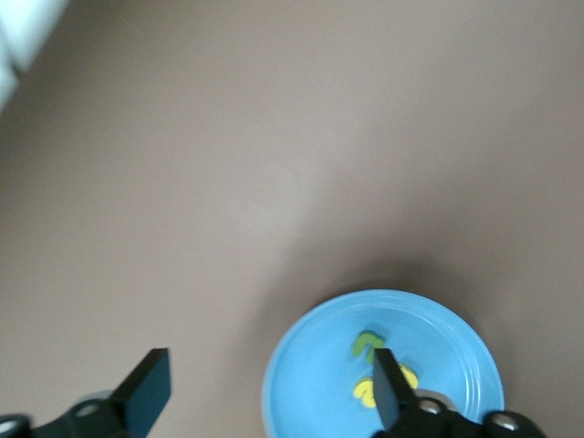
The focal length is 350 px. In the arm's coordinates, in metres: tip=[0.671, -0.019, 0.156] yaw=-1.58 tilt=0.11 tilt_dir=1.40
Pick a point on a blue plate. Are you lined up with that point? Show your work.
Blue plate: at (319, 362)
Spot straight below the gripper: (303, 279)
Offset right in the image ≈ 0.015 m
Offset up in the image ≈ -0.075 m
Image right, in the arm's axes = (cos(yaw), sin(yaw)) = (cos(-1.58), sin(-1.58)) = (-0.009, -1.000)
Image up, in the arm's axes = (-sin(yaw), cos(yaw)) = (1.000, -0.009)
Move = offset right × image right + offset up × image up = 0.015 × (-0.009, -1.000) + (-0.075) × (1.000, -0.009) = (-0.075, -0.014) m
New position = tip + move = (0.671, -0.019) + (-0.075, -0.014) = (0.596, -0.033) m
Length of the move = √((-0.075)² + (-0.014)²) = 0.076 m
Lined up (within 0.02 m)? 0.076 ≥ 0.02, so no
